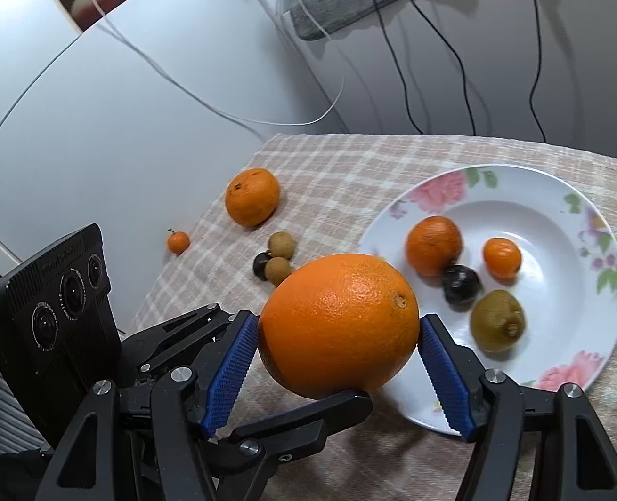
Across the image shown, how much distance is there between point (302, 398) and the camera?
0.619 ft

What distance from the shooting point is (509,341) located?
0.373 ft

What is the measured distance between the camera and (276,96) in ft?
1.66

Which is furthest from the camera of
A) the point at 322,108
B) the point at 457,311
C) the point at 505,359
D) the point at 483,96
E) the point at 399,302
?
the point at 322,108

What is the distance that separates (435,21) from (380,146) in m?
0.23

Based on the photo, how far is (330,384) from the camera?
96 millimetres

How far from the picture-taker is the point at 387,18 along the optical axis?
1.067 feet

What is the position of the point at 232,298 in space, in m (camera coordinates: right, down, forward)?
(-0.080, 0.051, 0.295)

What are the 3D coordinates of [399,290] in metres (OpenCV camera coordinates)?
(0.033, 0.015, 0.102)

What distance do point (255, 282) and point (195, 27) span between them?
1.440ft

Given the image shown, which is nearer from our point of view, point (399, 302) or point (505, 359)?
point (399, 302)

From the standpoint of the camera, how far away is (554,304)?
0.395ft

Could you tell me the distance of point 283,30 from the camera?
1.472 feet

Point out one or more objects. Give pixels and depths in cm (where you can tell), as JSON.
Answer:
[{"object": "mandarin", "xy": [433, 245], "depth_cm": 16.0}, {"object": "kiwi", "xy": [498, 320], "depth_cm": 11.8}, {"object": "dark fruit", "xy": [460, 283], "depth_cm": 15.2}, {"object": "large orange", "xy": [338, 322], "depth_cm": 9.3}, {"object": "flowered plate", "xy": [616, 304]}]

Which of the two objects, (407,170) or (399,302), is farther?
(407,170)

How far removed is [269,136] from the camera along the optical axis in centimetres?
52.3

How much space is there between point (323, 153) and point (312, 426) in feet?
1.12

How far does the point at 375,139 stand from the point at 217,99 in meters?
0.29
